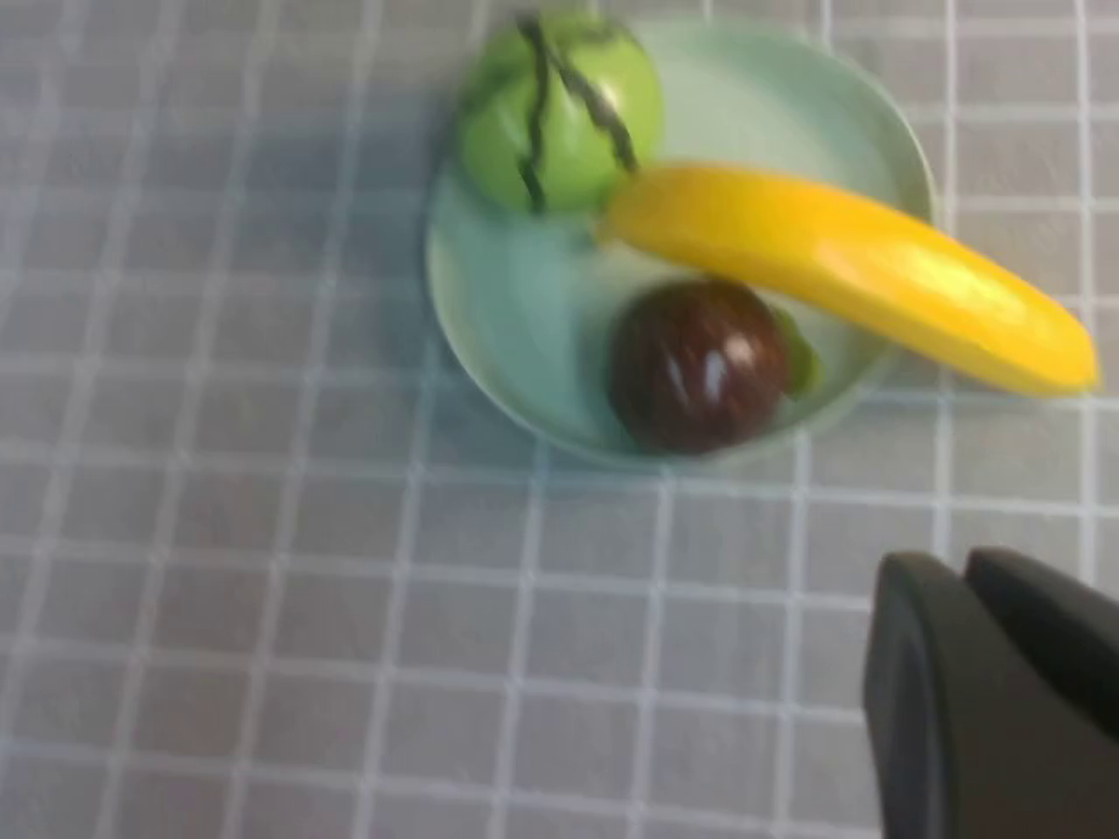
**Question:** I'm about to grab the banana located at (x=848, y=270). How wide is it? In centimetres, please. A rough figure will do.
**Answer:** 4 cm

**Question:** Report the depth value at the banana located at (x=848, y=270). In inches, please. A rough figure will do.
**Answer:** 13 in

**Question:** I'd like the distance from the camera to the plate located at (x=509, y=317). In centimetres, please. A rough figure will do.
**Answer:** 42 cm

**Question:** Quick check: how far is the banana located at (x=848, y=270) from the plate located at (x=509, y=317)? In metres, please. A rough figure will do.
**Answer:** 0.14 m

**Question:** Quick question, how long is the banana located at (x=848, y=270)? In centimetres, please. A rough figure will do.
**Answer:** 17 cm

